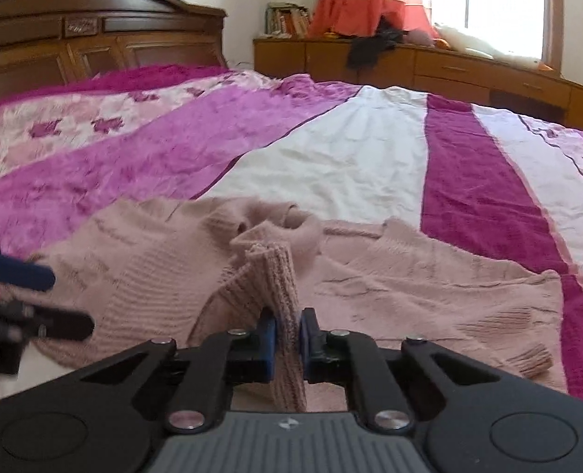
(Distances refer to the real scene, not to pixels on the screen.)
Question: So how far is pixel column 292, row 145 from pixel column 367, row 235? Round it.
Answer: about 32 centimeters

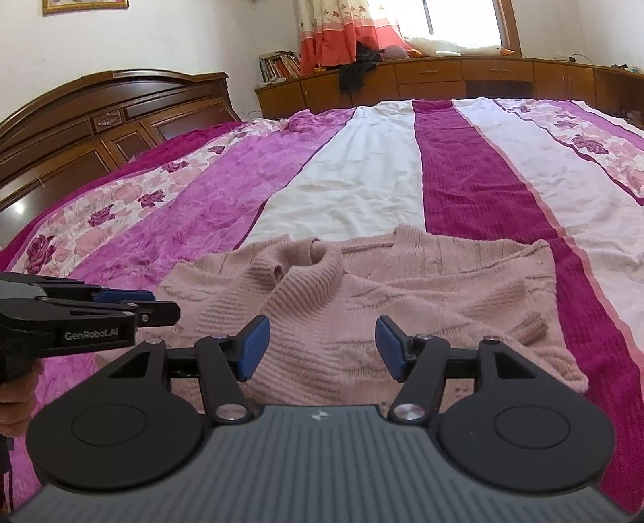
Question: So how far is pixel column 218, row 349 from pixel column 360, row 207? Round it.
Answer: about 41 centimeters

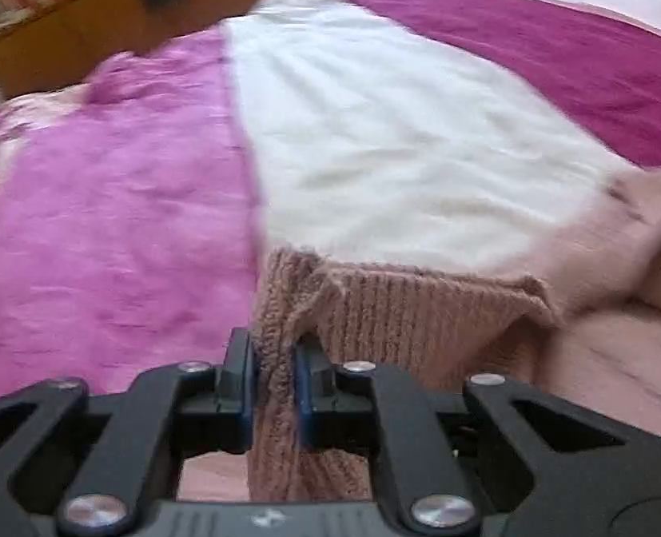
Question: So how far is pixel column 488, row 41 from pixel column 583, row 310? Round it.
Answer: about 49 centimeters

